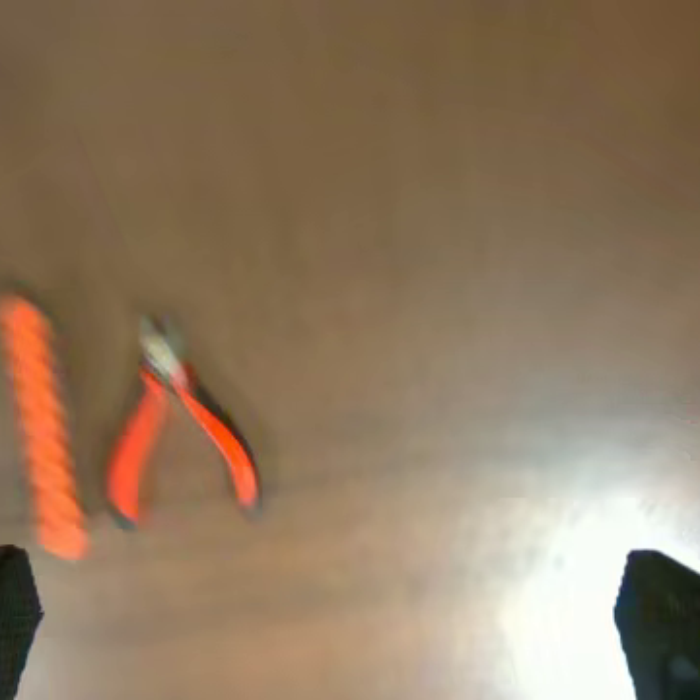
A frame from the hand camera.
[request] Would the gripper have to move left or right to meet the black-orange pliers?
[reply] left
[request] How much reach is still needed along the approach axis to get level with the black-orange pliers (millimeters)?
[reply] 201 millimeters
